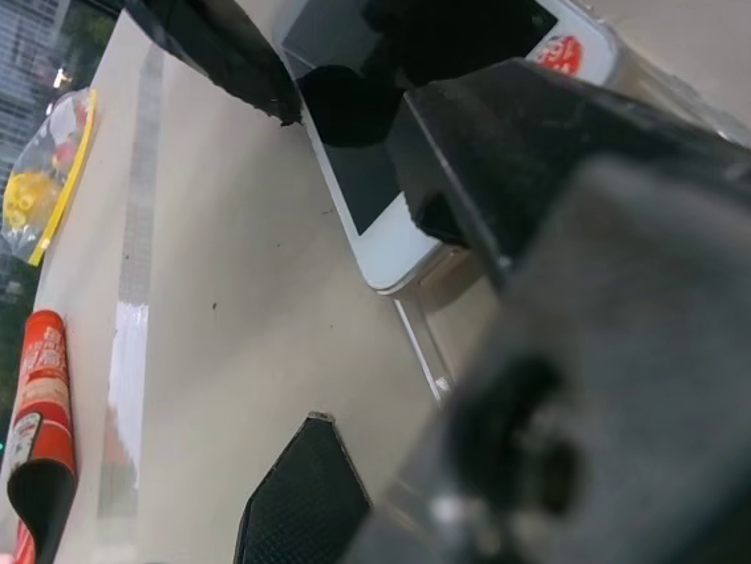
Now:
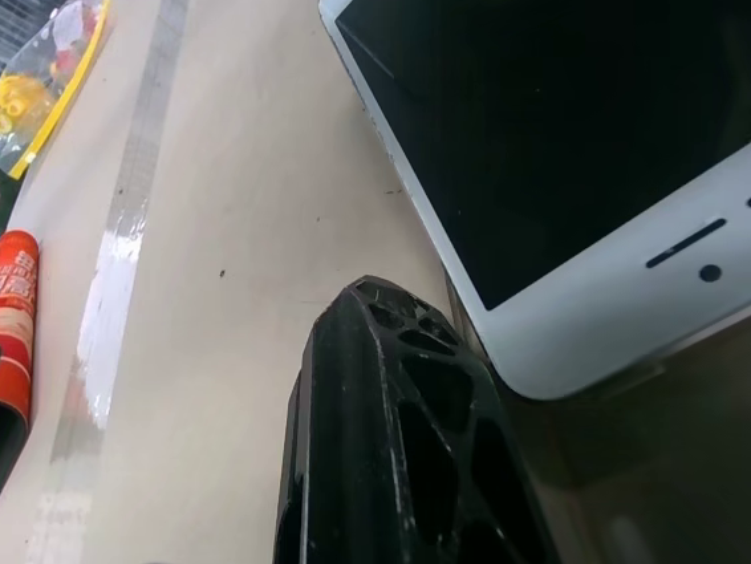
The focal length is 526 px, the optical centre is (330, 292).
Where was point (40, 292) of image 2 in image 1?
[70, 361]
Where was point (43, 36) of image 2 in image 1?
[42, 134]
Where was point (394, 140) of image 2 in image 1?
[329, 168]
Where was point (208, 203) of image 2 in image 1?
[201, 250]
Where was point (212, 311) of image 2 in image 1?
[216, 339]
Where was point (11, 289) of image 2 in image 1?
[44, 362]
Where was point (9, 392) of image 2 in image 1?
[55, 449]
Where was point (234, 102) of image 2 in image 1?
[211, 162]
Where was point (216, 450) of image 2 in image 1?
[234, 452]
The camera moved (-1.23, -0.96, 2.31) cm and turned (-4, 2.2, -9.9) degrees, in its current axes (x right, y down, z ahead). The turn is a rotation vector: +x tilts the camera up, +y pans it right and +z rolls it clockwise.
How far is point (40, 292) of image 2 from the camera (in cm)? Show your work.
In image 1: (70, 361)
Lens distortion: small
Without the rotation = (70, 361) rotated by (4, -2.2, 9.9) degrees = (40, 277)
Disparity in y = 277 − 292 = -15 px
Pixels from centre = 277 − 292 = -15 px
Depth = (focal length × move down − pixels from centre × move ahead) ÷ disparity = (526 × (-0.96) − (-15) × 2.31) ÷ (-15) = (-504.96 − (-34.65)) ÷ (-15) = -470.31 ÷ (-15) = 31.4 cm
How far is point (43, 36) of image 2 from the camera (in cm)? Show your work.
In image 1: (42, 134)
Lens distortion: small
Without the rotation = (42, 134) rotated by (4, -2.2, 9.9) degrees = (43, 37)
Disparity in y = 37 − 36 = 1 px, too small to triangulate
Estimated depth ≈ 47.4 cm
